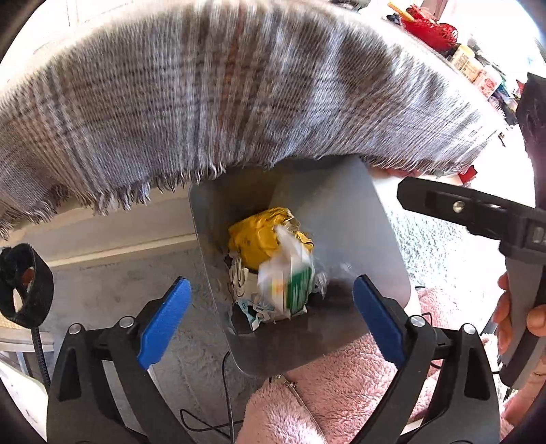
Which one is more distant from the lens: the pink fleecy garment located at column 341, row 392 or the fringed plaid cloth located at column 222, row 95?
the pink fleecy garment

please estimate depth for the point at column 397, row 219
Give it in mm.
514 millimetres

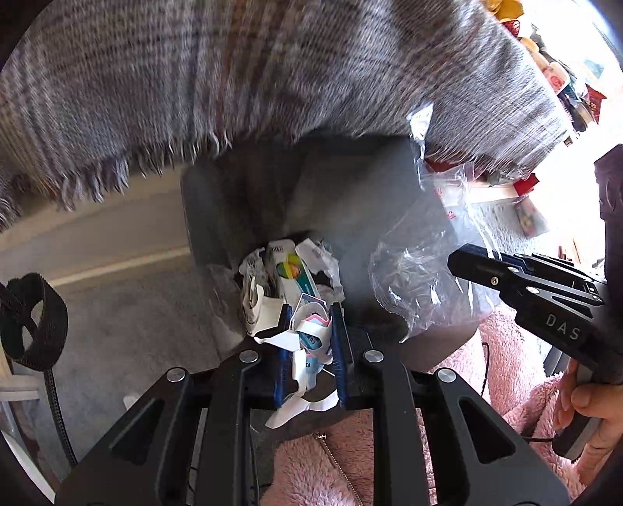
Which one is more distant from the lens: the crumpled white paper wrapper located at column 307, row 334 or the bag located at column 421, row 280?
the bag

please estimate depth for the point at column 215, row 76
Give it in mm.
83 millimetres

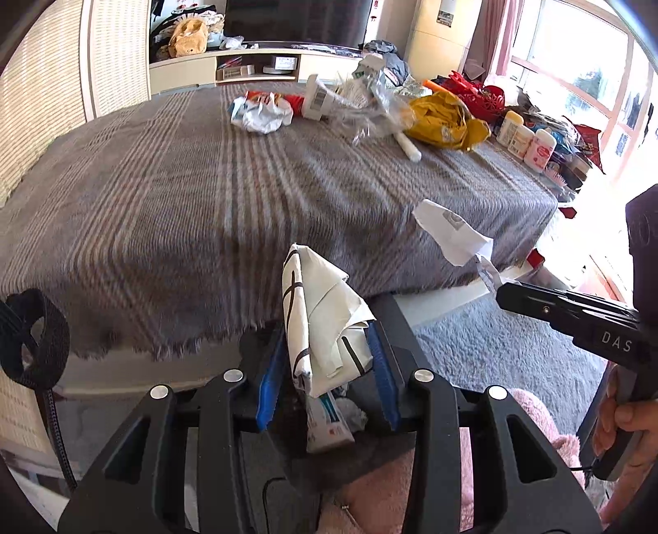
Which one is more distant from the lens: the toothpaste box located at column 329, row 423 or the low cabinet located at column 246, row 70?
the low cabinet

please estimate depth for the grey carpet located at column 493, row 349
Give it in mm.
548 millimetres

